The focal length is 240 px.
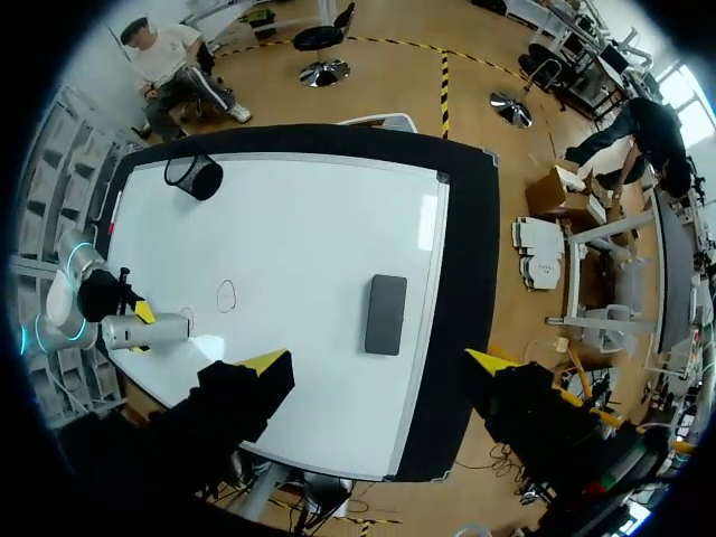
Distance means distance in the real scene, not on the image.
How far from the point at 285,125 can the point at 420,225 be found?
33.3 centimetres

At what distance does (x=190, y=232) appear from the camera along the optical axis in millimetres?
362

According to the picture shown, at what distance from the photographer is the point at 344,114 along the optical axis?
123.7 cm

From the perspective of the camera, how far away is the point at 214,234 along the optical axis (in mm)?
361

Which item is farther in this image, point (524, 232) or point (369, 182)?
point (524, 232)

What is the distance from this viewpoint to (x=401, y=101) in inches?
49.03

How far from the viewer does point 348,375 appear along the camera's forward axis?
341mm

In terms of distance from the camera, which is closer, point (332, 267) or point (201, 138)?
point (332, 267)

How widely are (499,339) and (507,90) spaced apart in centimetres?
192.1

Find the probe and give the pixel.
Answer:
(151, 329)

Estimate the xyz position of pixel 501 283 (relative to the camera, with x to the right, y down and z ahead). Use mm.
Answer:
(700, 78, 1135)

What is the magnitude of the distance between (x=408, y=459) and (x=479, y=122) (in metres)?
1.736

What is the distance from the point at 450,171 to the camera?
1.235 ft

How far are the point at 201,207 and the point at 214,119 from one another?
1.617 metres

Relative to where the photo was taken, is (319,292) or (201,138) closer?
(319,292)

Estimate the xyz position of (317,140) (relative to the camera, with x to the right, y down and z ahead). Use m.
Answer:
(-0.101, -0.238, 0.382)

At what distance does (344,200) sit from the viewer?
0.367 metres

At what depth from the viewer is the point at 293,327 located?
13.69 inches

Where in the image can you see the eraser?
(388, 314)
